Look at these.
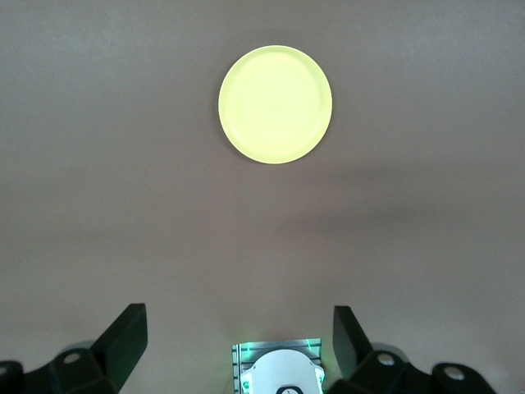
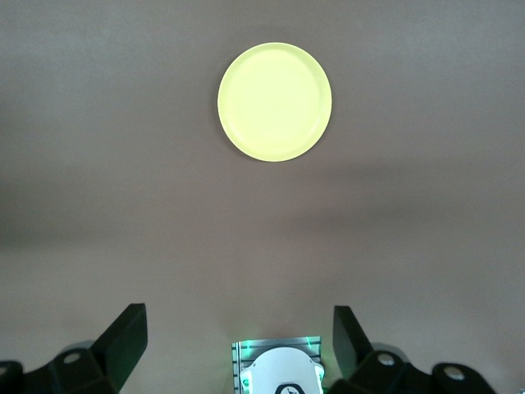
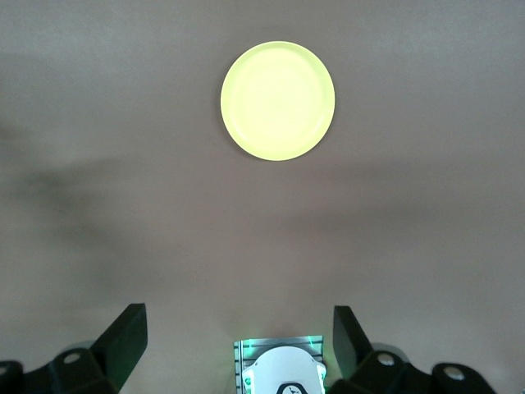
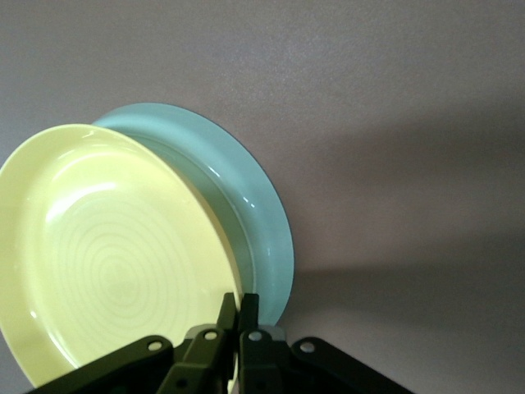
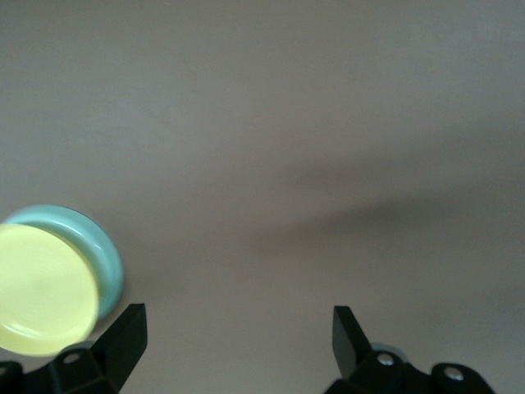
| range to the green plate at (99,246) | 16.1 inches |
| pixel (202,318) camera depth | 17.5 inches |
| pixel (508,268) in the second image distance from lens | 25.3 inches |
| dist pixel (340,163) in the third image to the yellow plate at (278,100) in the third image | 6.1 inches |
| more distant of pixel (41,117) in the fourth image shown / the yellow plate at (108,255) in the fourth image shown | pixel (41,117) in the fourth image shown |
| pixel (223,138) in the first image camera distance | 21.1 inches |
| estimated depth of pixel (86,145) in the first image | 20.6 inches |
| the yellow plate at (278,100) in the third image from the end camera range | 20.5 inches |
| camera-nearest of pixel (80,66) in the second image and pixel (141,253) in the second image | pixel (80,66) in the second image |
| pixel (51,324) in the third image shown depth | 24.2 inches |
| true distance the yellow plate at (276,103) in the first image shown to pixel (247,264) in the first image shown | 11.6 inches |
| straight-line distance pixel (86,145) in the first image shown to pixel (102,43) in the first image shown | 6.4 inches |
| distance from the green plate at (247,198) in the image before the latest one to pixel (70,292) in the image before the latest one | 5.6 inches |
